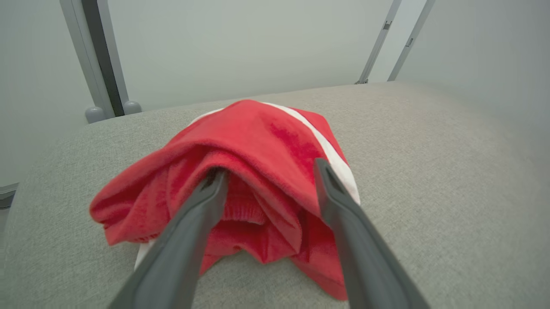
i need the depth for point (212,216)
7.9 centimeters
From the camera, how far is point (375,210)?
21.5 centimeters
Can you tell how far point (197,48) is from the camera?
54.0 centimeters
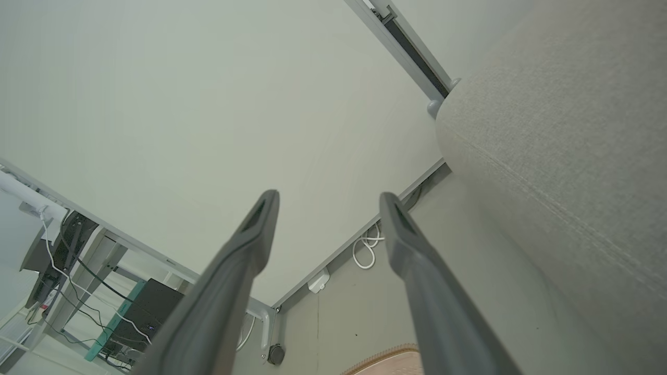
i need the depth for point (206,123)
68.3 centimeters
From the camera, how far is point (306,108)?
68.4 centimeters
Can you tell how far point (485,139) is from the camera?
30.8 centimeters
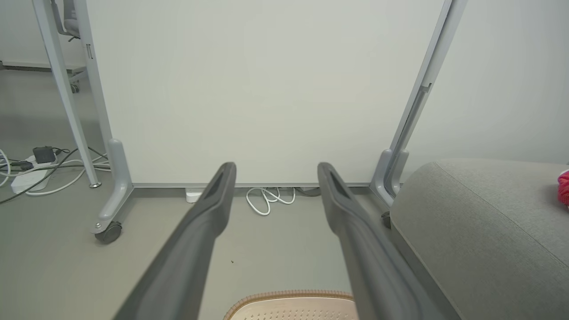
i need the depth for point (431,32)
64.8 centimeters
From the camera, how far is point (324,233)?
74.0 centimeters
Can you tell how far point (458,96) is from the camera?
76.9 centimeters
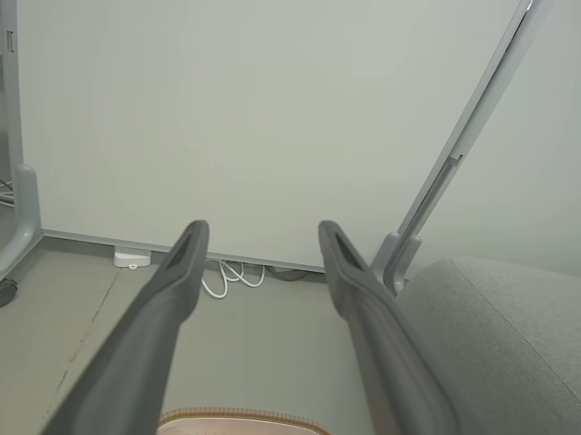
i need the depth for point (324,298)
90.5 centimeters
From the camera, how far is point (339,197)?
78.5 centimeters
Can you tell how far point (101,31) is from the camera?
50.7 centimeters
